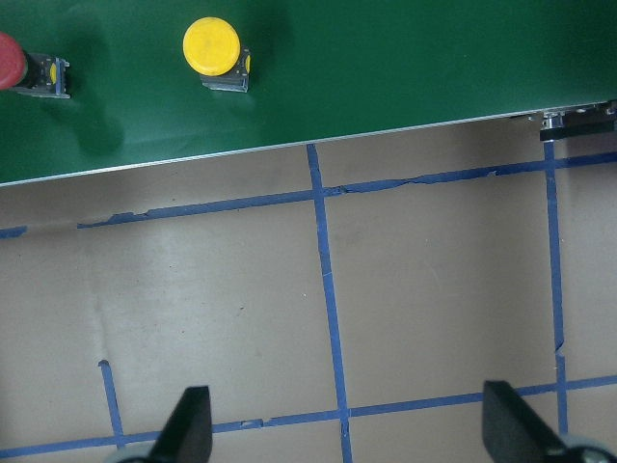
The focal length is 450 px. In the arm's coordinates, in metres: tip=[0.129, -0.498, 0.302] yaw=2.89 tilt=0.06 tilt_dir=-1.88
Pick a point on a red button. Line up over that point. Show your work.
Red button: at (7, 60)
Going straight down, the gripper lands at: (322, 271)
Gap right in the picture ≈ -0.220 m
Gap up in the picture ≈ 0.175 m
Picture right, in the arm's axes = (cos(yaw), sin(yaw)) = (cos(2.89), sin(2.89)) = (-0.969, 0.249)
Picture up, in the arm's axes = (-sin(yaw), cos(yaw)) = (-0.249, -0.969)
Move = gap right × picture right + gap up × picture up = -0.220 × (-0.969, 0.249) + 0.175 × (-0.249, -0.969) = (0.170, -0.224) m
Goal = tip + move = (0.129, -0.498) + (0.170, -0.224) = (0.299, -0.722) m
Length of the move = √(0.170² + (-0.224)²) = 0.281 m
Lined up to begin with (within 0.02 m)? 0.281 ≥ 0.02, so no
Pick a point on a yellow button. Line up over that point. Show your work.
Yellow button: at (212, 46)
Going straight down, the gripper lands at: (322, 271)
Gap right in the picture ≈ -0.078 m
Gap up in the picture ≈ 0.184 m
Picture right, in the arm's axes = (cos(yaw), sin(yaw)) = (cos(2.89), sin(2.89)) = (-0.969, 0.249)
Picture up, in the arm's axes = (-sin(yaw), cos(yaw)) = (-0.249, -0.969)
Move = gap right × picture right + gap up × picture up = -0.078 × (-0.969, 0.249) + 0.184 × (-0.249, -0.969) = (0.030, -0.198) m
Goal = tip + move = (0.129, -0.498) + (0.030, -0.198) = (0.159, -0.696) m
Length of the move = √(0.030² + (-0.198)²) = 0.200 m
Lined up to begin with (within 0.02 m)? 0.200 ≥ 0.02, so no
